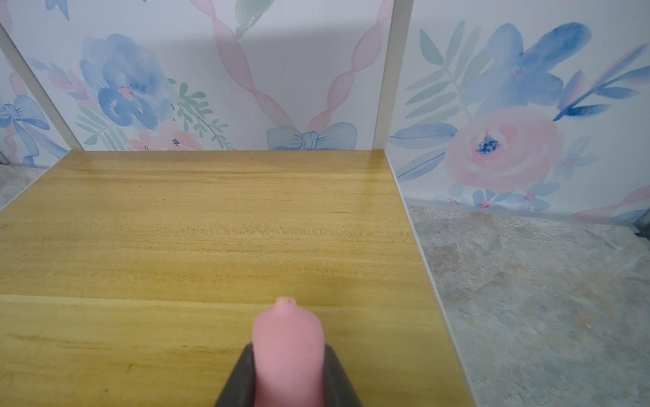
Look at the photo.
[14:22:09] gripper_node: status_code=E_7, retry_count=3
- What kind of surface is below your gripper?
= A wooden tabletop
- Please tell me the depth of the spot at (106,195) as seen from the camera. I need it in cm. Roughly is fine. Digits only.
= 18
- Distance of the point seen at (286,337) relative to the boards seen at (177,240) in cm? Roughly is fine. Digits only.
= 11
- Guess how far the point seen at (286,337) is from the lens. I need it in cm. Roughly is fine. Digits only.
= 8
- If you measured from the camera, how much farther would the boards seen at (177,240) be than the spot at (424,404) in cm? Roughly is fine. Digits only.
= 5
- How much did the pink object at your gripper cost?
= Can't tell from the photo
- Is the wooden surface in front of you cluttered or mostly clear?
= The wooden surface is mostly clear.
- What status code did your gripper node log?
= The gripper node logged status code E_7.
